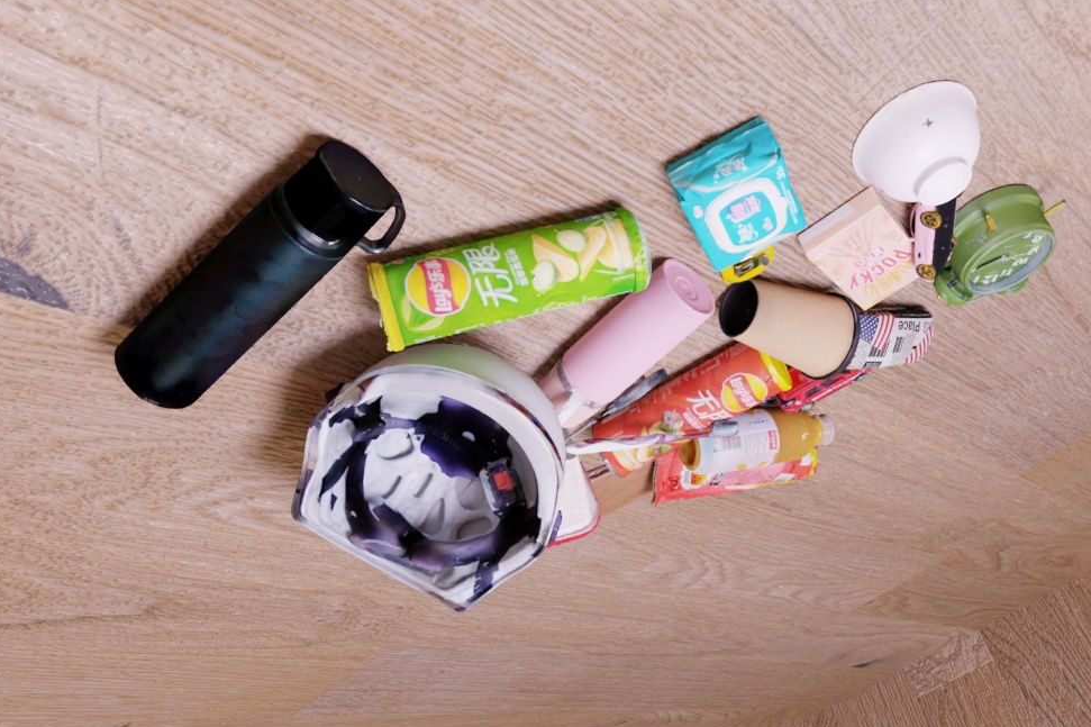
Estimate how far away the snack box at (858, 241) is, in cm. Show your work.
Opposite edges: (835, 208), (894, 293)
Physical span parallel to the image plane: about 10.2 cm
Span in pixels = sqrt((894 - 835)^2 + (293 - 208)^2) = 103 px
Focal length: about 1030 px
Distance from the camera = focal length * physical span / span in pixels = 1030 * 10.2 / 103 = 102.0 cm
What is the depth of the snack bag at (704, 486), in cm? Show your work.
Opposite edges: (653, 479), (817, 456)
Physical span parallel to the image plane: about 20.5 cm
Span in pixels = sqrt((817 - 653)^2 + (479 - 456)^2) = 166 px
Distance from the camera = focal length * physical span / span in pixels = 1030 * 20.5 / 166 = 127.2 cm
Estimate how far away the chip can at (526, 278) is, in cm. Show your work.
Opposite edges: (377, 307), (644, 240)
Physical span parallel to the image plane: about 22.2 cm
Span in pixels = sqrt((644 - 377)^2 + (307 - 240)^2) = 275 px
Distance from the camera = focal length * physical span / span in pixels = 1030 * 22.2 / 275 = 83.1 cm
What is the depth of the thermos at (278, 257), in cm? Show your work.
Opposite edges: (131, 391), (381, 171)
Physical span parallel to the image plane: about 24.1 cm
Span in pixels = sqrt((381 - 131)^2 + (391 - 171)^2) = 333 px
Distance from the camera = focal length * physical span / span in pixels = 1030 * 24.1 / 333 = 74.5 cm
